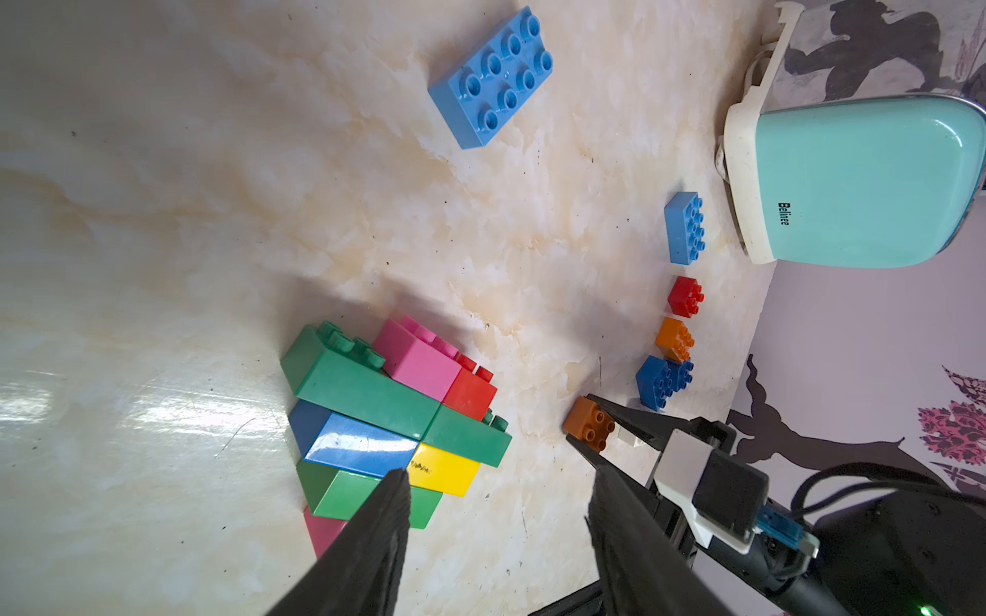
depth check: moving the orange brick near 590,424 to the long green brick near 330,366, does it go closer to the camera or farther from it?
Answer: closer
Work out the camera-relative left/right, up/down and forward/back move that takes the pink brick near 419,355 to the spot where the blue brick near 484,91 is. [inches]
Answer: 1.1 inches to the right; 4.5 inches up; 0.3 inches forward
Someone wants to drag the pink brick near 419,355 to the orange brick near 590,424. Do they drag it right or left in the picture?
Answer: right
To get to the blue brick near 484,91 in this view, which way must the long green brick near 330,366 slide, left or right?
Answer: right
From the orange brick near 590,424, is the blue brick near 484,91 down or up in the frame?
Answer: up
